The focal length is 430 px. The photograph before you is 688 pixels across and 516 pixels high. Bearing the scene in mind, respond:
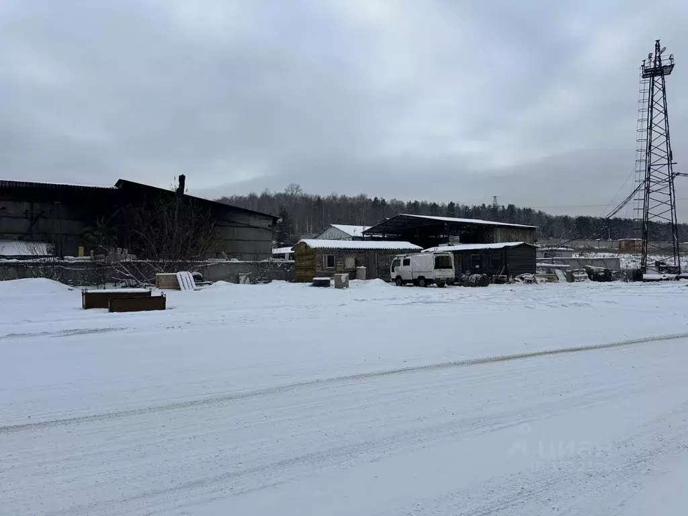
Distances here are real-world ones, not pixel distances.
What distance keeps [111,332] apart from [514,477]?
29.4ft

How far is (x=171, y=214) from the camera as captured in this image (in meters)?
27.4

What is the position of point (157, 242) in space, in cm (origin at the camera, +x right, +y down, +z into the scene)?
(-1129, -96, 2616)

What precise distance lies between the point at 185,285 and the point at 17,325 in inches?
372

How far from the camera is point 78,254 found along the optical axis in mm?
28344

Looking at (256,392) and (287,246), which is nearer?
(256,392)

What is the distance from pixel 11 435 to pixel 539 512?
4648 mm

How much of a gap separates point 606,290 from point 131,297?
2225 centimetres

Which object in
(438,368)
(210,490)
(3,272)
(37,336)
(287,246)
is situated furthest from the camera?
(287,246)

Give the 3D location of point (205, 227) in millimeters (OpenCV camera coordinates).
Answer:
(-9377, -2076, 29344)

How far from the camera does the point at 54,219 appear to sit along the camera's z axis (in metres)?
28.7

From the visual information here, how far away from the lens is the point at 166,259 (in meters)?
25.0

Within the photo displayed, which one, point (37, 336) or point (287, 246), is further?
point (287, 246)

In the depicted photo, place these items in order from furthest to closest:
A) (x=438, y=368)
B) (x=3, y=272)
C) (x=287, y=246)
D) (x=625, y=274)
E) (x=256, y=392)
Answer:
(x=287, y=246), (x=625, y=274), (x=3, y=272), (x=438, y=368), (x=256, y=392)

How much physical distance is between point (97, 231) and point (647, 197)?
147 ft

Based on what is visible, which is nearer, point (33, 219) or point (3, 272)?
point (3, 272)

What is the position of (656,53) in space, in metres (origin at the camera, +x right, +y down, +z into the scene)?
(28.44, -18.60, 39.28)

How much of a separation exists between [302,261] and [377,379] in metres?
25.3

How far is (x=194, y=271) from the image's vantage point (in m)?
25.4

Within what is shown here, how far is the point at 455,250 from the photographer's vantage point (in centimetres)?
3669

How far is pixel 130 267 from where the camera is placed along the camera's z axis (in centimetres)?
2297

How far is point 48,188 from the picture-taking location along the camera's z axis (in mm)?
28750

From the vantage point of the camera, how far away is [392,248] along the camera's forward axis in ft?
110
